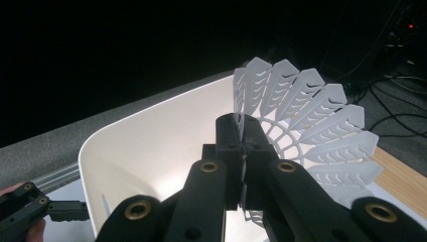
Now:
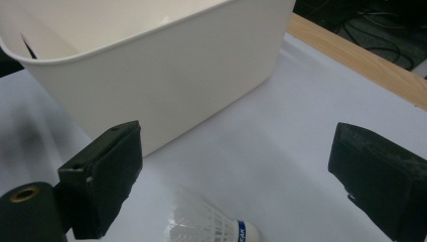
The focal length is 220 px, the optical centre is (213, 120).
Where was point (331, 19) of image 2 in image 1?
[358, 83]
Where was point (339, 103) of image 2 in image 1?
out of view
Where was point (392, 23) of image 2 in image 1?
[422, 88]
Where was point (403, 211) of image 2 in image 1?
on the gripper
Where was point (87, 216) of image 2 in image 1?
on the gripper
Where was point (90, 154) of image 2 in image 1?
on the gripper
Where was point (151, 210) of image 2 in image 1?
out of view
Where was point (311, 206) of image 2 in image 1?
out of view
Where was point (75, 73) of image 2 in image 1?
out of view
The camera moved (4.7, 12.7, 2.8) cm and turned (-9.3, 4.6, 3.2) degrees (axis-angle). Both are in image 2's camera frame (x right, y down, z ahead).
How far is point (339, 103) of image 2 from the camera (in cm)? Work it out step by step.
Same point in image 1: out of view, so can't triangulate
Estimated depth ≈ 28.9 cm
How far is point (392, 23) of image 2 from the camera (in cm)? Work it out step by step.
Same point in image 1: (422, 88)
Lens distortion: small
With the camera's turn undone = (422, 88) rotated by (9.3, -4.6, -3.2) degrees = (395, 43)
Parallax in y = 43 − 23 = 20 px
Pixels from centre = 43 − 120 = -77 px
Depth = (focal length × move down − pixels from centre × move ahead) ÷ parallax = (220 × 12.7 − (-77) × 2.8) ÷ 20 = (2794 − (-215.6)) ÷ 20 = 3009.6 ÷ 20 = 150.5 cm
